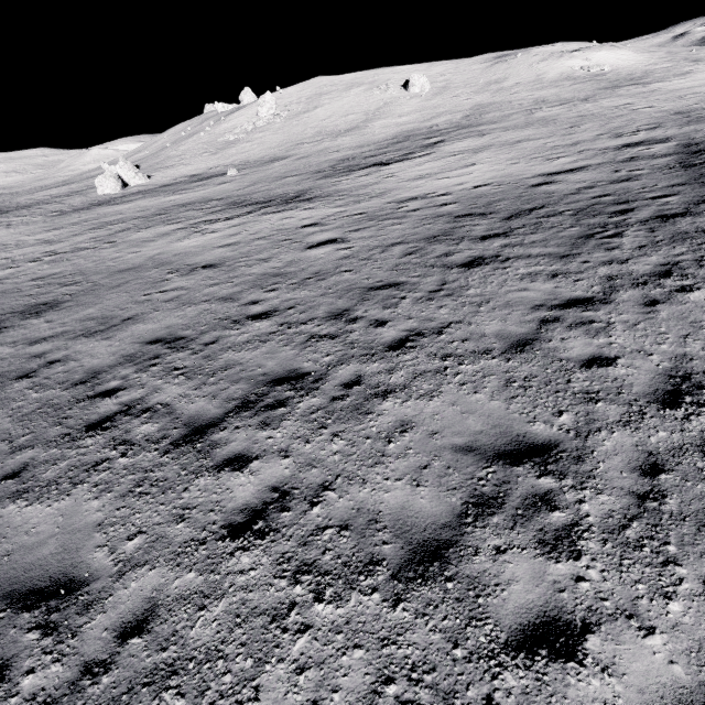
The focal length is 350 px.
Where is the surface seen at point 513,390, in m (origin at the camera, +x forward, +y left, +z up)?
(5.40, -2.47, -0.58)

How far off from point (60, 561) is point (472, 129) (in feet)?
127

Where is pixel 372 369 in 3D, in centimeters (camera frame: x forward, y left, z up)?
(646, -37, -31)

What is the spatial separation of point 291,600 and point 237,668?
66cm

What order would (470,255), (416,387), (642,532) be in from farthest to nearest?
(470,255), (416,387), (642,532)

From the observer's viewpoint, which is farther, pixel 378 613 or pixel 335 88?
pixel 335 88

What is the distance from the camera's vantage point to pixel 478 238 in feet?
36.3

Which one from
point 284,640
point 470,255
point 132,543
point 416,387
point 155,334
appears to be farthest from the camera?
point 470,255

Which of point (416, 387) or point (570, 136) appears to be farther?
point (570, 136)

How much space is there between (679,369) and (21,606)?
354 inches

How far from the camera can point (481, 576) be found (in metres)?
3.42

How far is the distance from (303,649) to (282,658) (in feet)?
0.64

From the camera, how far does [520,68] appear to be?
50656 mm

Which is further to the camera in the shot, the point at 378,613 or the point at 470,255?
the point at 470,255

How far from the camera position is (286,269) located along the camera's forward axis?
1184 centimetres

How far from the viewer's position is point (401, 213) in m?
15.1

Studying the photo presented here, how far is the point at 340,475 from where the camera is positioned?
468 cm

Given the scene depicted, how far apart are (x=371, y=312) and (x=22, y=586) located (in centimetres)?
705

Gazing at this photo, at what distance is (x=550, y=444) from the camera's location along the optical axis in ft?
14.8

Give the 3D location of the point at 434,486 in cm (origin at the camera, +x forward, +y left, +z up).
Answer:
(430, -100, -163)

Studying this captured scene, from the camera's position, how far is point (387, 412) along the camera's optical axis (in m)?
5.48

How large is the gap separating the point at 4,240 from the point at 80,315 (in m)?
24.7

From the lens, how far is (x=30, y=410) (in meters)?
7.35
